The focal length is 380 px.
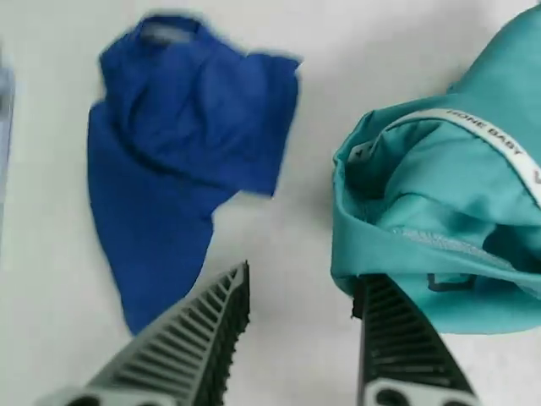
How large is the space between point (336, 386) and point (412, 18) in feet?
0.872

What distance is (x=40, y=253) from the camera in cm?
34.7

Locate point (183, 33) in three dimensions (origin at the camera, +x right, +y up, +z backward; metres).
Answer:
(-0.066, 0.127, -0.288)

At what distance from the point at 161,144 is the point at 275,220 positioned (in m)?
0.099

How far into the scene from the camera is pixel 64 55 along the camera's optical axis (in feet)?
1.138

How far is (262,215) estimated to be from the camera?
0.293 m

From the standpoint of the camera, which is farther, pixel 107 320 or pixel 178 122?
pixel 107 320

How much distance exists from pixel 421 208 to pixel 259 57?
0.181 meters

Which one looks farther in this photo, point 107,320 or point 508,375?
point 107,320

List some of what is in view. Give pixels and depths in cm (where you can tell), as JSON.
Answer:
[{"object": "blue shirt", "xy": [177, 169], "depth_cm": 26.0}, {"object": "teal shirt", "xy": [439, 220]}]

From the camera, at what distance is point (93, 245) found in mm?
332

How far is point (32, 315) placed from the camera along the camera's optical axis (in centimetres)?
34.7

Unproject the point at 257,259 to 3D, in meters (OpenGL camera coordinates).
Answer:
(-0.011, -0.043, -0.293)

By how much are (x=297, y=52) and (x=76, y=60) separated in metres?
0.202

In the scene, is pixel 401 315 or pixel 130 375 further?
pixel 401 315

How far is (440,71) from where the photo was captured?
26.2cm

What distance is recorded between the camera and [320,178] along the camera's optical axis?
0.282m

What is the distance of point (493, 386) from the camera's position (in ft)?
0.817
